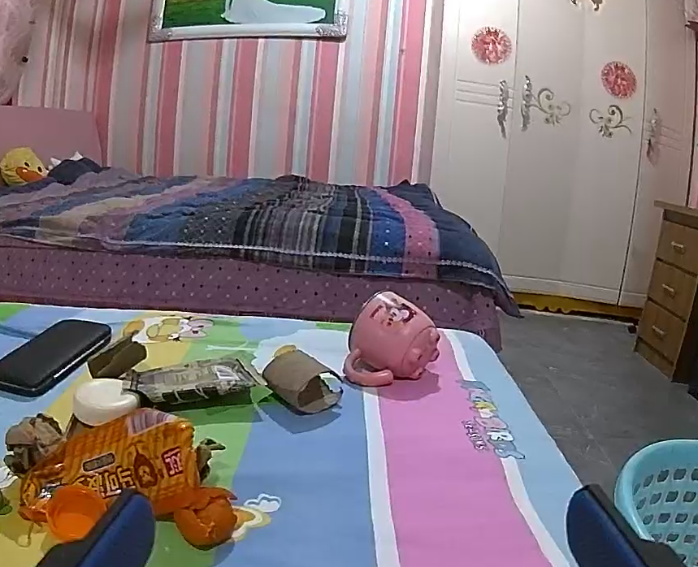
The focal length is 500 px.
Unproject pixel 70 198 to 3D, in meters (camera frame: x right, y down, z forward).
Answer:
(-1.081, -0.358, 1.724)

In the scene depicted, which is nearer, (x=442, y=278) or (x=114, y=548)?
(x=114, y=548)

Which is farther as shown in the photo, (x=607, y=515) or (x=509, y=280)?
(x=509, y=280)

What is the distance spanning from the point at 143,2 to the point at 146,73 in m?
0.55

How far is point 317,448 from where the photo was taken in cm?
37.1

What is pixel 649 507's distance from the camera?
0.36m

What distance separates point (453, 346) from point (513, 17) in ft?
8.01

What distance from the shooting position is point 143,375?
1.415ft

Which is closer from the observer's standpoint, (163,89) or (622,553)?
(622,553)

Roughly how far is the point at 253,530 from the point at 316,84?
3.12 m

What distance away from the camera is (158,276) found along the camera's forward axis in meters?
1.27

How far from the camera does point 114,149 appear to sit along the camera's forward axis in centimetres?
316.7

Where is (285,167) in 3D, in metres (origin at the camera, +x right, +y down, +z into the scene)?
(-0.409, -0.755, 3.181)

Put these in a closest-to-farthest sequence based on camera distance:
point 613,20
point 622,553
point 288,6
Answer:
point 622,553
point 613,20
point 288,6

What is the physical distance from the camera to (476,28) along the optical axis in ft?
7.73

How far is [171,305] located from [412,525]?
3.713 feet

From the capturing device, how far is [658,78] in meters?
2.34

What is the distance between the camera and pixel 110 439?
285 millimetres

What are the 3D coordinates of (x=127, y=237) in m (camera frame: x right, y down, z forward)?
(-0.601, -0.137, 1.275)

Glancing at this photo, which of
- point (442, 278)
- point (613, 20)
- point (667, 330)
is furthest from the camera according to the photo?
point (613, 20)

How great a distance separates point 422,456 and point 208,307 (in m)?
1.02

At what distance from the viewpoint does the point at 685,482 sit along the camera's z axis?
0.36 meters

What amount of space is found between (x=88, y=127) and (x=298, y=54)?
1.50 meters
